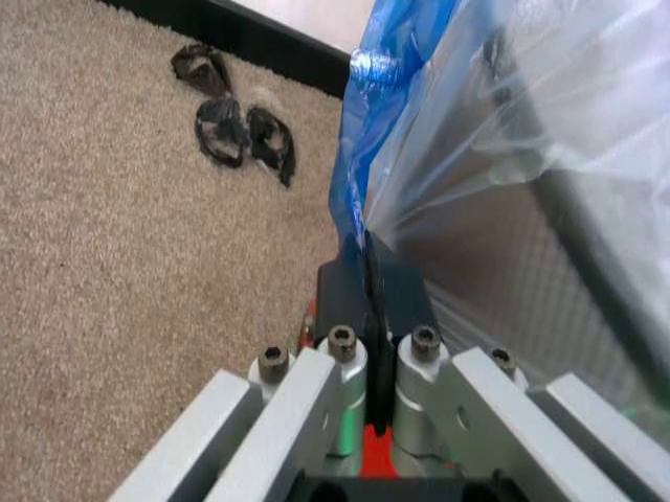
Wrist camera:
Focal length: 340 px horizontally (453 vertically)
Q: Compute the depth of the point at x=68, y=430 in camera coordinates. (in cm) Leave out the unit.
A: 23.8
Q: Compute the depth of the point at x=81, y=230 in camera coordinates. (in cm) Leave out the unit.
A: 28.5
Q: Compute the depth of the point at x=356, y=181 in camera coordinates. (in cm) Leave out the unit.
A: 13.2
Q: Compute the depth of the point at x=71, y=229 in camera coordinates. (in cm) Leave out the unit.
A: 28.2
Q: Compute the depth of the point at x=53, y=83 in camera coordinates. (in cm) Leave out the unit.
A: 31.8
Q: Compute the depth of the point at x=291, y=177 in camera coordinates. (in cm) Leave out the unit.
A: 39.5
